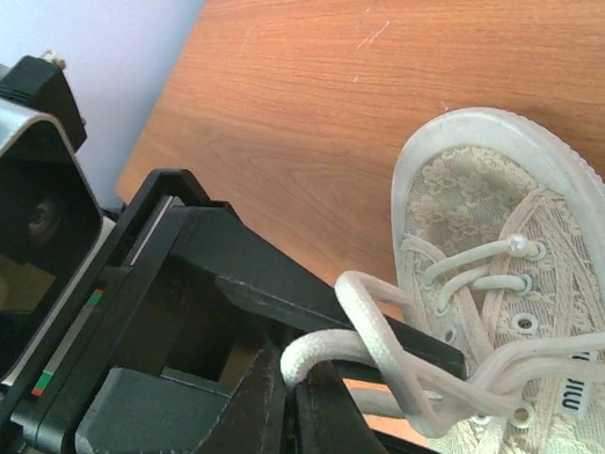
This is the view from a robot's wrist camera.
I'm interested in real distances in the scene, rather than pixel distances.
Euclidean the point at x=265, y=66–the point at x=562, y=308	0.370 m
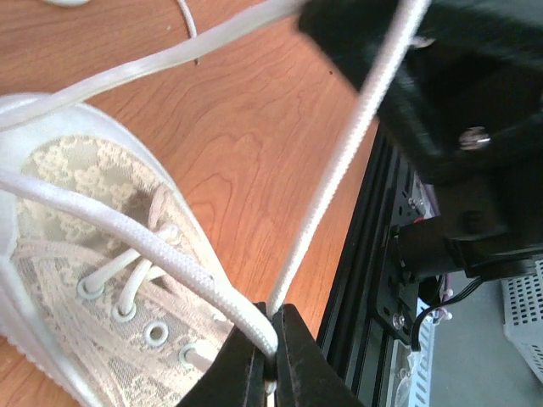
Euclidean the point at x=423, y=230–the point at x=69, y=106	0.333 m
